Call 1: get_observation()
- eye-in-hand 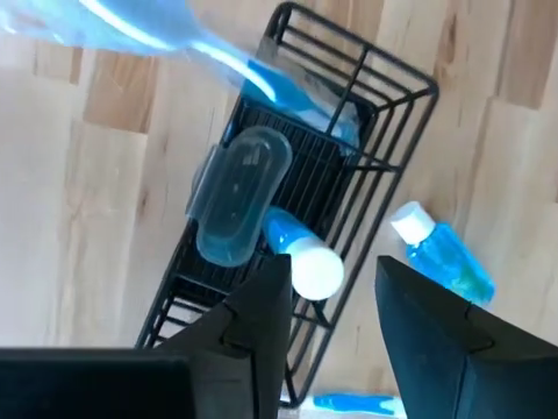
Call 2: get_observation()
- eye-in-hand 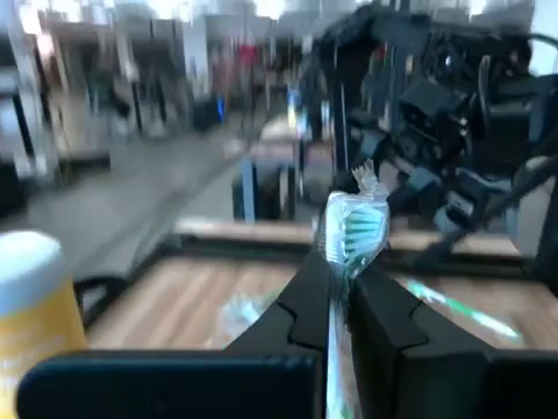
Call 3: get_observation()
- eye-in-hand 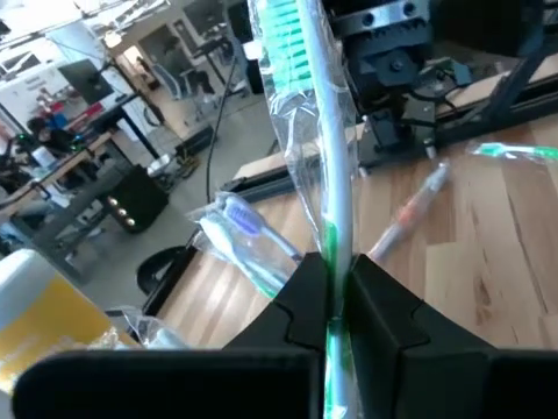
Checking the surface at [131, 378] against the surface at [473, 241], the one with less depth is the surface at [131, 378].
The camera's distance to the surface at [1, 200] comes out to 324.2 cm.
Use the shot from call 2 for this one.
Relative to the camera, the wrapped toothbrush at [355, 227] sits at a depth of 10.1 cm.
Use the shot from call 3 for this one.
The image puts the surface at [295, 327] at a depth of 6.5 cm.
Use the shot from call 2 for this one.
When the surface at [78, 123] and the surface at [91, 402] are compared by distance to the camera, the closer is the surface at [91, 402].
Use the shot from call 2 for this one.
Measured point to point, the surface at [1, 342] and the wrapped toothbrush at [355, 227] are 34.5 cm apart.
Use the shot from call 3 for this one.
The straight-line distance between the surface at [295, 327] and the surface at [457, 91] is 66.4 cm.
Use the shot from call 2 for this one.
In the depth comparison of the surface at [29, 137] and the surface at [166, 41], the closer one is the surface at [29, 137].
